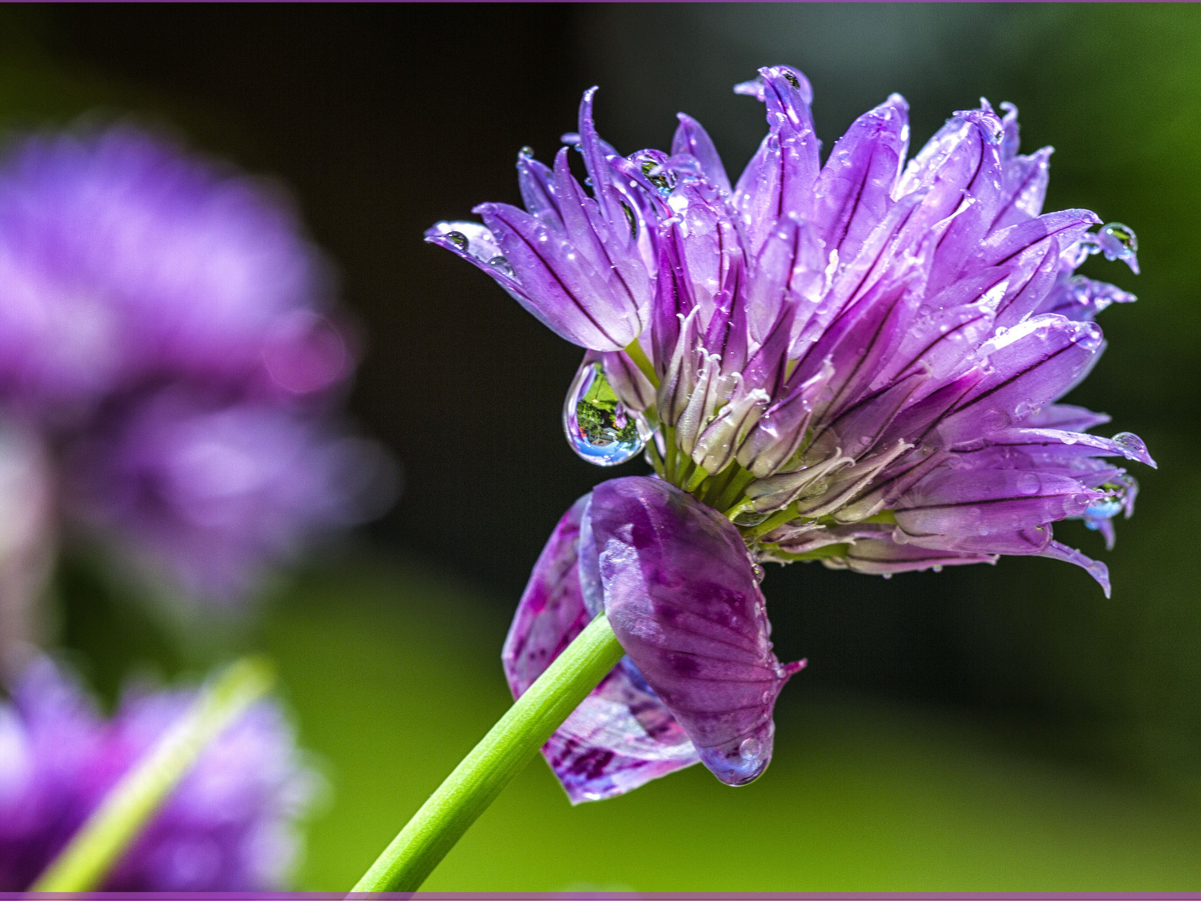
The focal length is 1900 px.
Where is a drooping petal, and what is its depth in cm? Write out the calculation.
Position in the image: (612, 708)
Edge pixels: (544, 546), (629, 788)
Span in the image = sqrt((629 - 544)^2 + (788 - 546)^2) = 256 px
Actual span ≈ 1.1 cm
Distance = focal length * actual span / span in the image = 1900 * 1.1 / 256 = 8.2 cm
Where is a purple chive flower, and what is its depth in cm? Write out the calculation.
Position in the image: (794, 397)
Edge pixels: (545, 753), (1014, 108)
Span in the image = sqrt((1014 - 545)^2 + (753 - 108)^2) = 797 px
Actual span ≈ 3.3 cm
Distance = focal length * actual span / span in the image = 1900 * 3.3 / 797 = 7.9 cm
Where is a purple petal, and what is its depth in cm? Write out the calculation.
Position in the image: (689, 619)
Edge pixels: (627, 479), (761, 772)
Span in the image = sqrt((761 - 627)^2 + (772 - 479)^2) = 322 px
Actual span ≈ 1.3 cm
Distance = focal length * actual span / span in the image = 1900 * 1.3 / 322 = 7.7 cm
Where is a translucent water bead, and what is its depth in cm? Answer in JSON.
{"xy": [602, 420], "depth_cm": 8.5}
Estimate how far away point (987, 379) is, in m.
0.079
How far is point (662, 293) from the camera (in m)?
0.080
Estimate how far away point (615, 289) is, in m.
0.081
